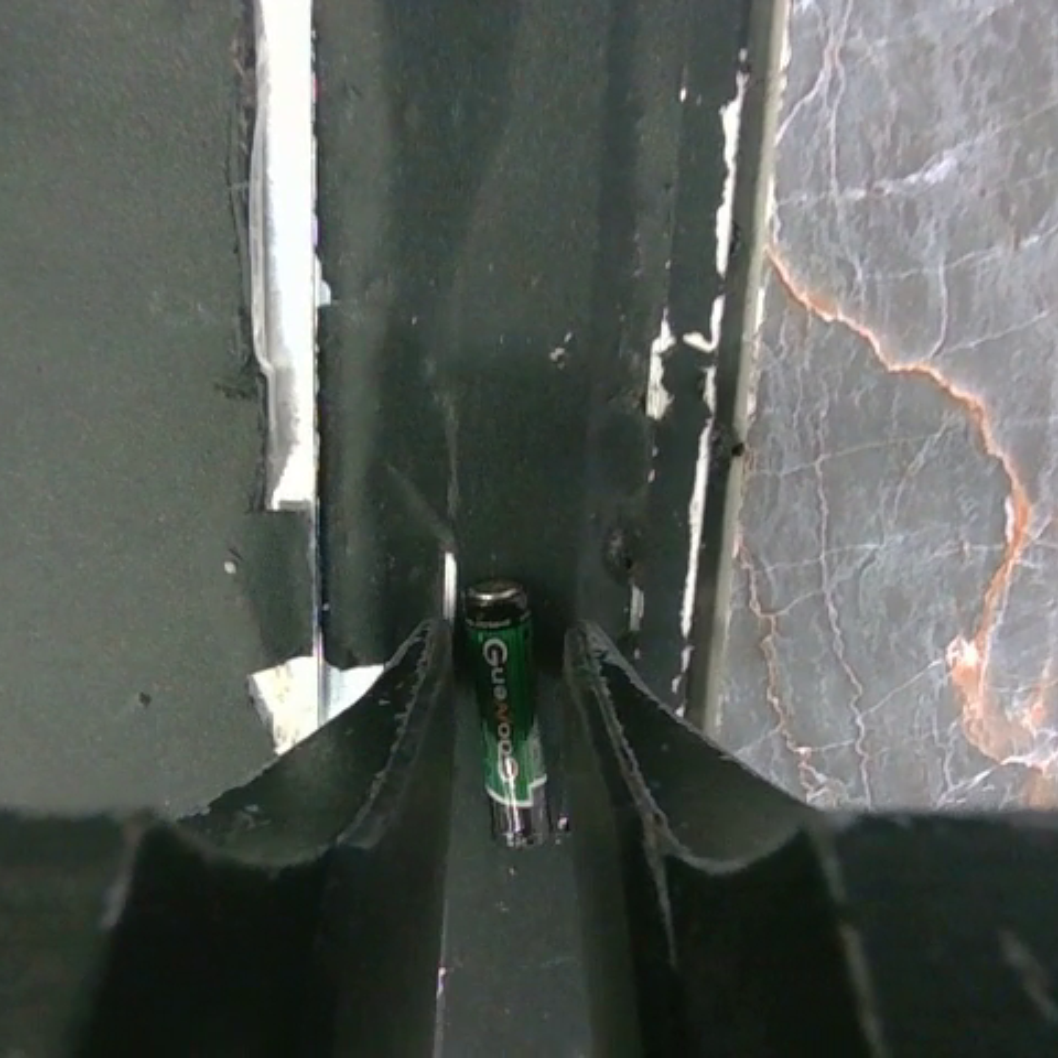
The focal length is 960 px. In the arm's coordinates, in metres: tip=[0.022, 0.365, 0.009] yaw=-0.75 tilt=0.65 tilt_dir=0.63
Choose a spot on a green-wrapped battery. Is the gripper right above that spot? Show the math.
Green-wrapped battery: at (503, 710)
Spot straight below the gripper: (509, 639)
Offset right in the image ≈ -0.002 m
Offset up in the image ≈ -0.010 m
Image right, in the arm's axes = (cos(yaw), sin(yaw)) = (cos(-0.75), sin(-0.75)) = (0.732, -0.682)
Image up, in the arm's axes = (-sin(yaw), cos(yaw)) = (0.682, 0.732)
Move = offset right * image right + offset up * image up = -0.002 * (0.732, -0.682) + (-0.010) * (0.682, 0.732) = (-0.008, -0.006) m
Goal = tip + move = (0.022, 0.365) + (-0.008, -0.006) = (0.014, 0.359) m
Length of the move = sqrt((-0.008)^2 + (-0.006)^2) = 0.010 m
Lined up (within 0.02 m)? 0.010 < 0.02, so yes
